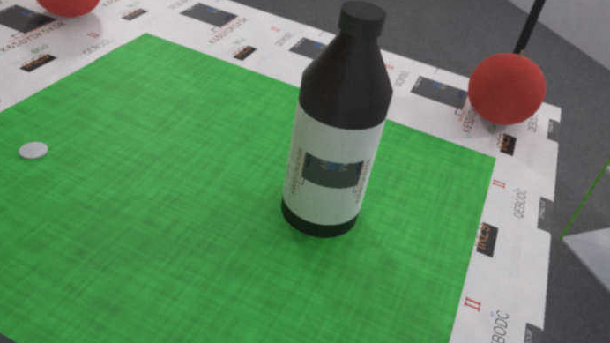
the point at column 373, row 57 vs the coin seen at column 33, row 151 nearer	the point at column 373, row 57
the bottle seen at column 338, row 126 camera distance	0.369m
the point at column 345, row 105 ↔ the coin seen at column 33, row 151 distance	0.282m
